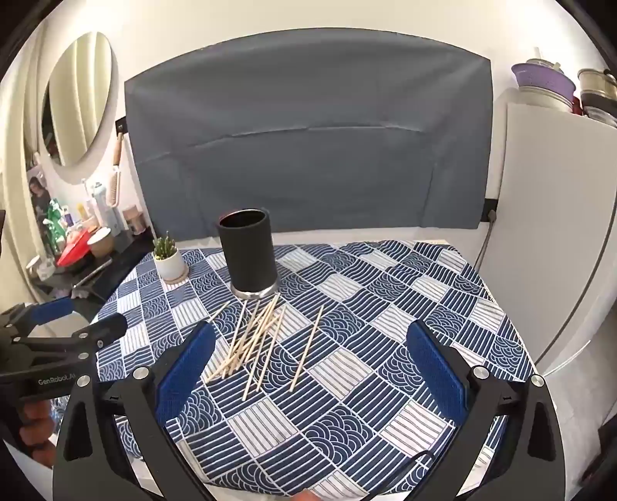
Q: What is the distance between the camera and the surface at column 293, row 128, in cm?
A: The range from the camera to the surface at column 293, row 128 is 55.1 centimeters.
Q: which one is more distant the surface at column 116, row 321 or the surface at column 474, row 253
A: Between the surface at column 116, row 321 and the surface at column 474, row 253, the more distant from the lens is the surface at column 474, row 253.
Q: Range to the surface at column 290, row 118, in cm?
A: The surface at column 290, row 118 has a depth from the camera of 53.5 centimeters.
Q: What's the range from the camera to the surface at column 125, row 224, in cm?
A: The camera is separated from the surface at column 125, row 224 by 70.9 centimeters.
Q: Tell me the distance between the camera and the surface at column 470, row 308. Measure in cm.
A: Relative to the camera, the surface at column 470, row 308 sits at a depth of 39.9 centimeters.
